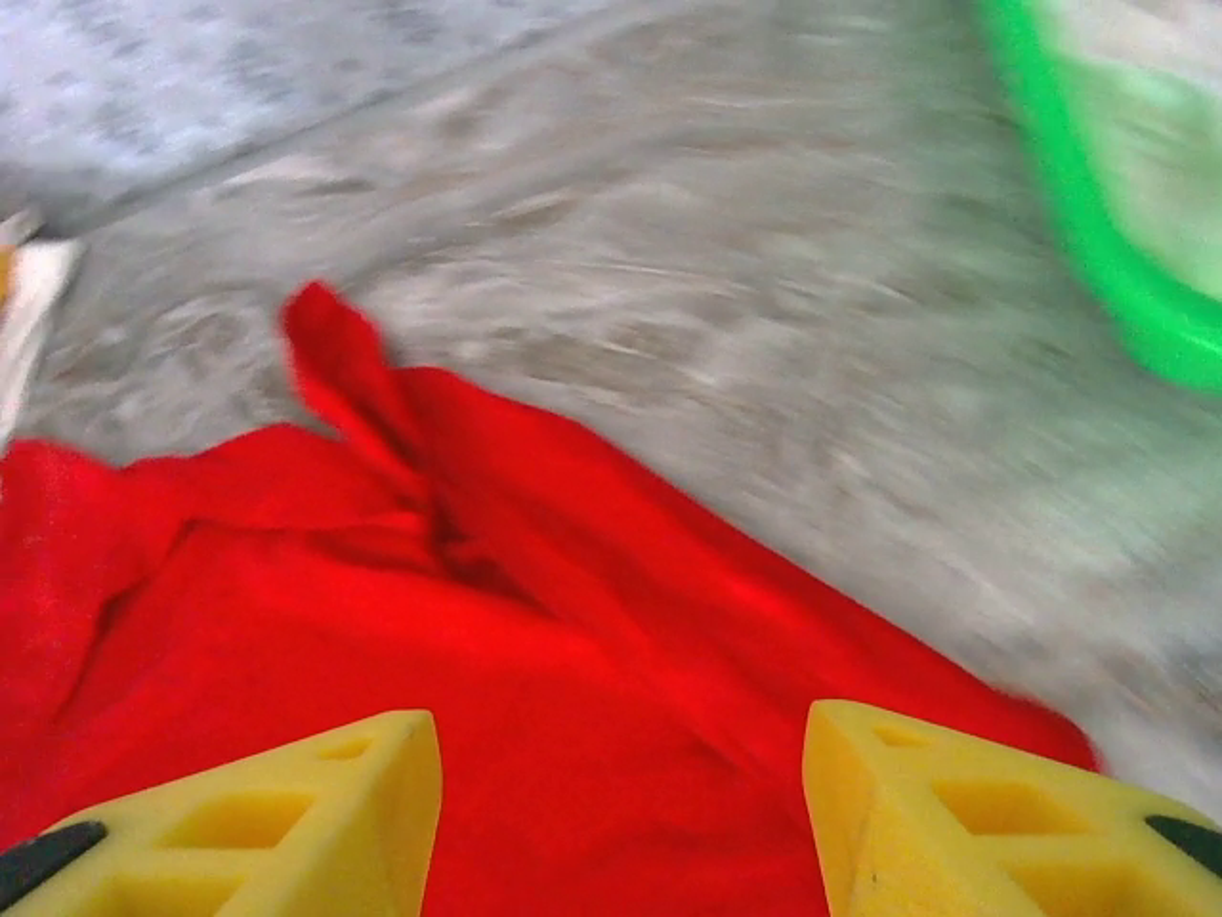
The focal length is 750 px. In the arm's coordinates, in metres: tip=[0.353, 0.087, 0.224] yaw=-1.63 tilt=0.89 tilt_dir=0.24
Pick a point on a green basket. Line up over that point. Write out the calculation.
Green basket: at (1169, 319)
Where the gripper would land: (810, 756)
Offset right in the image ≈ 0.115 m
Offset up in the image ≈ 0.104 m
Image right, in the arm's axes = (cos(yaw), sin(yaw)) = (cos(-1.63), sin(-1.63)) = (-0.059, -0.998)
Image up, in the arm's axes = (-sin(yaw), cos(yaw)) = (0.998, -0.059)
Move = offset right × image right + offset up × image up = 0.115 × (-0.059, -0.998) + 0.104 × (0.998, -0.059) = (0.097, -0.121) m
Target = tip + move = (0.353, 0.087) + (0.097, -0.121) = (0.450, -0.034) m
Distance to move = √(0.097² + (-0.121)²) = 0.155 m
Already lined up (within 0.02 m)? 0.155 ≥ 0.02, so no
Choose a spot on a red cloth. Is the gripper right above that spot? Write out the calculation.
Red cloth: at (461, 558)
Where the gripper would land: (810, 756)
Offset right in the image ≈ -0.147 m
Offset up in the image ≈ 0.087 m
Image right, in the arm's axes = (cos(yaw), sin(yaw)) = (cos(-1.63), sin(-1.63)) = (-0.059, -0.998)
Image up, in the arm's axes = (-sin(yaw), cos(yaw)) = (0.998, -0.059)
Move = offset right × image right + offset up × image up = -0.147 × (-0.059, -0.998) + 0.087 × (0.998, -0.059) = (0.095, 0.142) m
Target = tip + move = (0.353, 0.087) + (0.095, 0.142) = (0.448, 0.229) m
Distance to move = √(0.095² + 0.142²) = 0.171 m
Lined up (within 0.02 m)? 0.171 ≥ 0.02, so no
